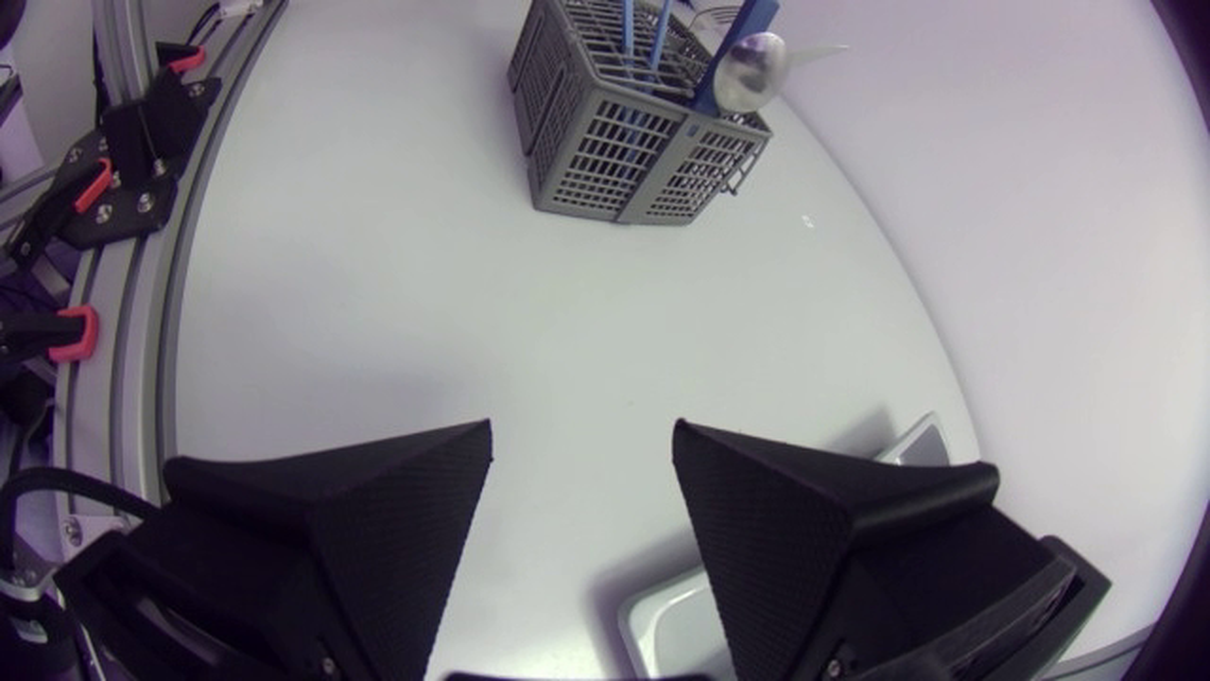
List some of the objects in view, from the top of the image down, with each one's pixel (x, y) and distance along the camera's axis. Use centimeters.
1. blue handled utensil: [755, 16], 17.8 cm
2. metal spoon: [753, 70], 18.2 cm
3. gray plastic cutlery basket: [604, 133], 24.7 cm

